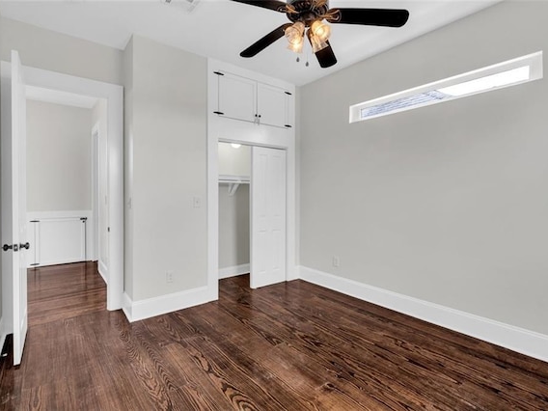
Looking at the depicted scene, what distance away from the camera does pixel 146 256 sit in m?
3.09

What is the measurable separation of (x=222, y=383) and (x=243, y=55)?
7.97 ft

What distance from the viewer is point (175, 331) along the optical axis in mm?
2778

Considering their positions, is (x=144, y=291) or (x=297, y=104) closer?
(x=144, y=291)

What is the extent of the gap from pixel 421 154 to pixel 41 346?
12.6 ft

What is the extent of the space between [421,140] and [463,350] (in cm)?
194

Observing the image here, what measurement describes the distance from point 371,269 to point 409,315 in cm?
62

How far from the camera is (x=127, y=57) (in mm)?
3160

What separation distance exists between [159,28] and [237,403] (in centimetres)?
324

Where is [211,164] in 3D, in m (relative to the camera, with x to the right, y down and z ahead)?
(-0.74, -0.49, 3.54)

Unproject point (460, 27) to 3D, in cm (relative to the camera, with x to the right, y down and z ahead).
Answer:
(169, -162, 271)

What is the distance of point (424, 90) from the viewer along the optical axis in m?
3.01

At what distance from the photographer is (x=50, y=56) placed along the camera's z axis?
290cm

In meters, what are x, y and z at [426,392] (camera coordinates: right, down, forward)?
(0.99, 1.21, 1.93)

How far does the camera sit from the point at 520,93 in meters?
2.39

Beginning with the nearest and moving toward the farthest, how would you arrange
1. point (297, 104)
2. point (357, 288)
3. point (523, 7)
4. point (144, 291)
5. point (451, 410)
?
point (451, 410)
point (523, 7)
point (144, 291)
point (357, 288)
point (297, 104)

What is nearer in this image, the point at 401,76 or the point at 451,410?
the point at 451,410

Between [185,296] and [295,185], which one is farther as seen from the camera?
[295,185]

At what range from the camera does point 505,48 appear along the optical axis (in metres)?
2.47

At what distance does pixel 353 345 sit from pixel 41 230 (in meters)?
5.27

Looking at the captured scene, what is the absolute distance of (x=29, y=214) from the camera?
193 inches

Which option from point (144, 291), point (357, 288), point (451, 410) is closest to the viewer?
point (451, 410)

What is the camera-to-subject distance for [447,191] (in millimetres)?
2848
